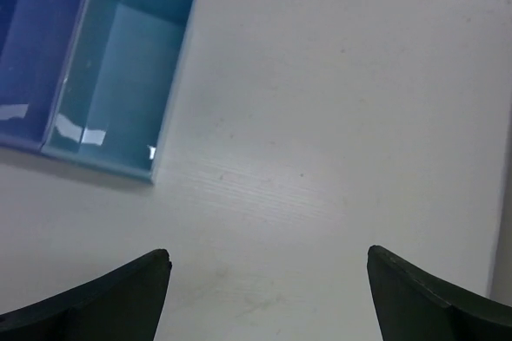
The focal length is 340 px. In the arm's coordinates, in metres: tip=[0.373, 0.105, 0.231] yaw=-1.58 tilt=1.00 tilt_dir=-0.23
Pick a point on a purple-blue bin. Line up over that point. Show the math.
Purple-blue bin: pixel (37, 28)
Where the gripper would land: (210, 249)
Offset right in the picture ≈ -0.153 m
Offset up in the picture ≈ 0.195 m
Picture right, in the arm's axes = (cos(yaw), sin(yaw)) = (cos(-1.58), sin(-1.58)) = (-0.009, -1.000)
Picture up, in the arm's axes = (-sin(yaw), cos(yaw)) = (1.000, -0.009)
Move = offset right * picture right + offset up * picture up = -0.153 * (-0.009, -1.000) + 0.195 * (1.000, -0.009) = (0.196, 0.151) m
Goal = tip + move = (0.373, 0.105) + (0.196, 0.151) = (0.569, 0.256) m
Length of the move = sqrt(0.196^2 + 0.151^2) = 0.247 m
Lined up to begin with (within 0.02 m)? 0.247 >= 0.02, so no
